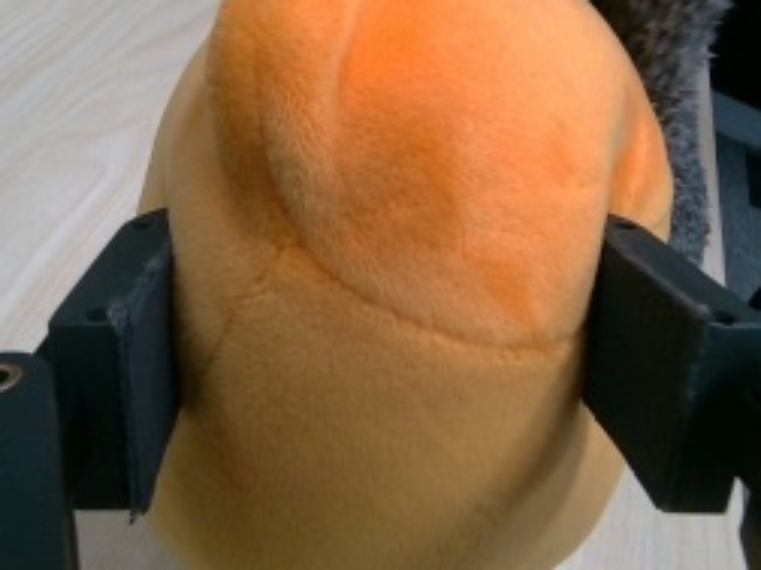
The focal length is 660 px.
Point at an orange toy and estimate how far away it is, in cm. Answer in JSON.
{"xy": [403, 239], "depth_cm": 7.4}
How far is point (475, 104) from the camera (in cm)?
7.5
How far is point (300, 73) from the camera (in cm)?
7.5
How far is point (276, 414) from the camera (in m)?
0.078
